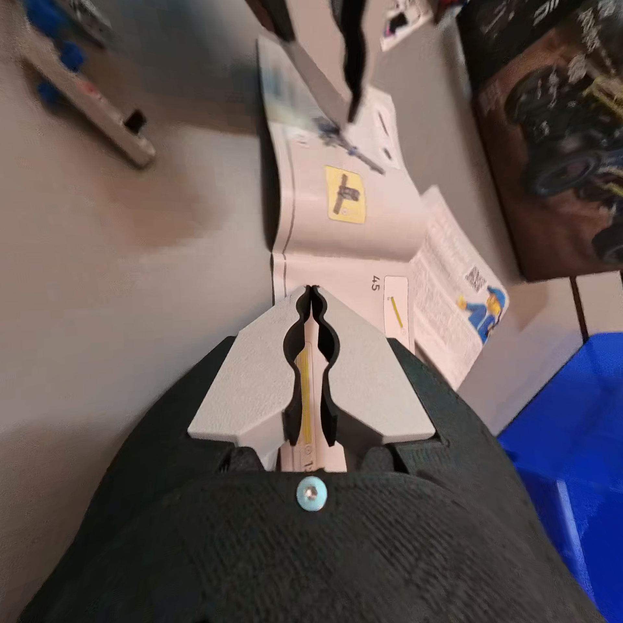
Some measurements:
| more remote of pixel 567,598 and the blue bin at 573,438 | the blue bin at 573,438 |
| camera depth of pixel 362,386 | 0.08m |
| camera depth of pixel 250,122 | 0.15m |
| 3D dist the leaflet at 455,303 to the blue bin at 573,438 | 0.14m |
| Euclidean pixel 388,448–pixel 362,386 | 0.02m |
| the leaflet at 455,303 camera depth | 0.21m |
| true distance pixel 568,249 to pixel 470,21 | 0.22m |
